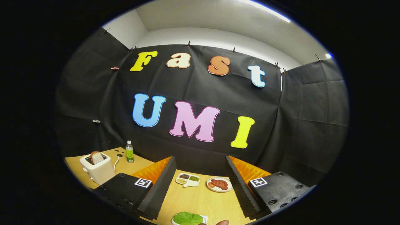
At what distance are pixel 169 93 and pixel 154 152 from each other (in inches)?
23.59

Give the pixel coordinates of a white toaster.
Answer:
(98, 171)

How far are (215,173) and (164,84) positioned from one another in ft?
3.236

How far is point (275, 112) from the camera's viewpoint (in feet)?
2.658

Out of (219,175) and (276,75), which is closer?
(219,175)

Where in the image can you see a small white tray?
[204,218]

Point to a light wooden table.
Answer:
[200, 203]

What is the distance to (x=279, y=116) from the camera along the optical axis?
800mm

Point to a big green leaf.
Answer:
(188, 218)

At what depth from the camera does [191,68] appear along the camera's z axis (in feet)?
2.682

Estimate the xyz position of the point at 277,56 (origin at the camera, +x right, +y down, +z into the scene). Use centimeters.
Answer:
(104.2, -95.6, 88.0)

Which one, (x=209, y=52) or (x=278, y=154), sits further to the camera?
(x=209, y=52)

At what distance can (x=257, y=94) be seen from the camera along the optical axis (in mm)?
814

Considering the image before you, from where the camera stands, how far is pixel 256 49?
88.5 centimetres

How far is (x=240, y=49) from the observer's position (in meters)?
0.876

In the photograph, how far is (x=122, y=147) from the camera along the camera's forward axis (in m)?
0.764

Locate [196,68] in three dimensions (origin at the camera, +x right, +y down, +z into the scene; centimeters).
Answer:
(-5.5, -48.7, 81.8)

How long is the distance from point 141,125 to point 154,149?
26.4cm

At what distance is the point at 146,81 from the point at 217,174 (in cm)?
117.0

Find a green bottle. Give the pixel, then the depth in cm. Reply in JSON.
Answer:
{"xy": [129, 151], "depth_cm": 57.5}

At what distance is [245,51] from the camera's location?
87.5 centimetres
